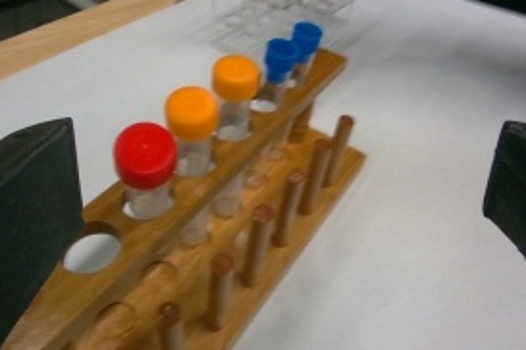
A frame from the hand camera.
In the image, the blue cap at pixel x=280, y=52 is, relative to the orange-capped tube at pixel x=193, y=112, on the right.
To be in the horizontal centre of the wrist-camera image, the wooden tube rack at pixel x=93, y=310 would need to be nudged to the right.
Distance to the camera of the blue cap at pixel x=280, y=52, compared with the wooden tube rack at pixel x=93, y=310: farther.
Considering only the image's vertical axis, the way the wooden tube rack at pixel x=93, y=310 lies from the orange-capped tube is down.
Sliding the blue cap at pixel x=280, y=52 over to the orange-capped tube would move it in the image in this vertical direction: down.
